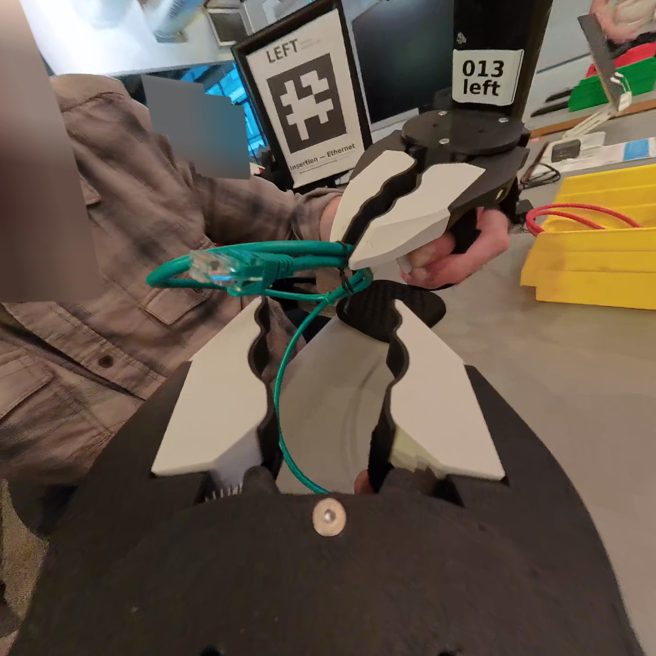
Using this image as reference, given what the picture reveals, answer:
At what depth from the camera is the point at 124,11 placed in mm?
3089

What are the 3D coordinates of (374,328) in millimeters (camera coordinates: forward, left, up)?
(423, -72, 0)

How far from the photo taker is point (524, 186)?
87.1 centimetres

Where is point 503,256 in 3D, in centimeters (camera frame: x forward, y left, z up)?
(49.5, -31.6, 12.9)

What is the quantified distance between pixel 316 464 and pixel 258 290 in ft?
0.812

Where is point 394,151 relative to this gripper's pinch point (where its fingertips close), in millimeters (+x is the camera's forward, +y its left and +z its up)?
(23, -42, 98)

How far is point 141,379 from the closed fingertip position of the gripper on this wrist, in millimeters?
256

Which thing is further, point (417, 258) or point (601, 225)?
point (601, 225)

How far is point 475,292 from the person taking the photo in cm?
43.7

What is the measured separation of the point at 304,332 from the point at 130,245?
32.2cm

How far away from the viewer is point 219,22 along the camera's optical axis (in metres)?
4.105

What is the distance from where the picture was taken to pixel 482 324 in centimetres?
37.9

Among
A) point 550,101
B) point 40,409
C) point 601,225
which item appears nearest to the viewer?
point 40,409

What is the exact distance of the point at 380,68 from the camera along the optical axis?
305.4cm

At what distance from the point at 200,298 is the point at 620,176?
0.603 m

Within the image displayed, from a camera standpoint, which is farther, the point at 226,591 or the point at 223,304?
the point at 223,304

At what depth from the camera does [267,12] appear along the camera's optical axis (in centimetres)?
409.6

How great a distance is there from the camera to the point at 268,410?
0.074m

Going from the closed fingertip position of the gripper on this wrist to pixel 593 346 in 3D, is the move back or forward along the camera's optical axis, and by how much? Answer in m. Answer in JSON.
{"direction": "forward", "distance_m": 0.148}

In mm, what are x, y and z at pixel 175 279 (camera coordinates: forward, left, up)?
(125, 69, 22)

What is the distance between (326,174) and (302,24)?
0.279m

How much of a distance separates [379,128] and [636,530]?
462.8 centimetres

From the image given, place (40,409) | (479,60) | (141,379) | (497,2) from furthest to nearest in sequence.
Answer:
1. (141,379)
2. (40,409)
3. (479,60)
4. (497,2)

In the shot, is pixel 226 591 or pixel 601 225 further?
pixel 601 225

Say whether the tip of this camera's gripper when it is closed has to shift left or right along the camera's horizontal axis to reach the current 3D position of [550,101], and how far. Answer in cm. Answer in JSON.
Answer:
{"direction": "right", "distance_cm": 142.5}

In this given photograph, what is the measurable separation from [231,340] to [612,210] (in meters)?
0.576

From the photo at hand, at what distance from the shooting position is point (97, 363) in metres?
0.274
